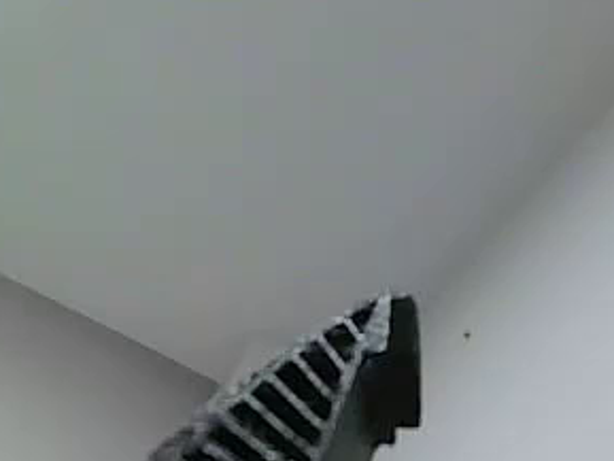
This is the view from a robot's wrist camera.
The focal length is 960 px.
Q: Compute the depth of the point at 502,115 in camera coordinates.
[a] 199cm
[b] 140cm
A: [b]
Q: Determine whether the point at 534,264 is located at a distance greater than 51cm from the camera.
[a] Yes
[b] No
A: [a]
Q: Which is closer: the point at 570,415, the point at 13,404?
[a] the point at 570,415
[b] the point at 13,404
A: [a]
